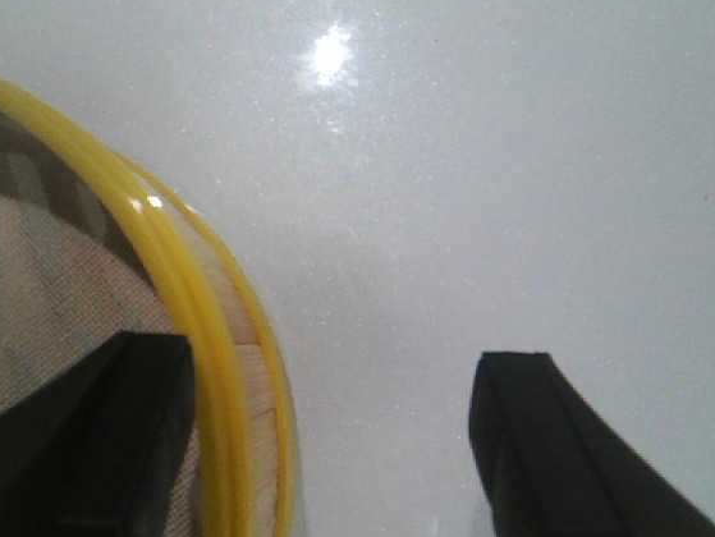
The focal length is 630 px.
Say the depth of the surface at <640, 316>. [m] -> 0.191m
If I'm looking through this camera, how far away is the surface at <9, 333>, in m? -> 0.171m
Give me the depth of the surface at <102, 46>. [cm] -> 21.3cm
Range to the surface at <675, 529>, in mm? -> 71mm
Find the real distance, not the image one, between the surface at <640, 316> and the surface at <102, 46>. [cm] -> 19.5cm
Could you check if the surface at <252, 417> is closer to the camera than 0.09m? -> no
